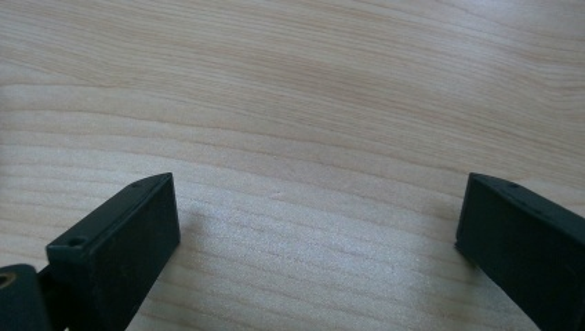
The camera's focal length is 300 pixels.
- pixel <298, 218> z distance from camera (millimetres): 101
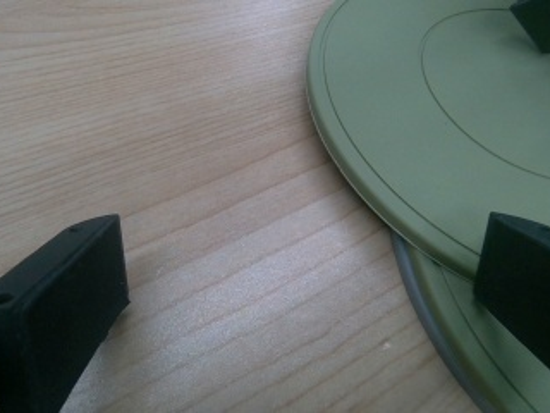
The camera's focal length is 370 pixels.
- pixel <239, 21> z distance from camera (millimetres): 157
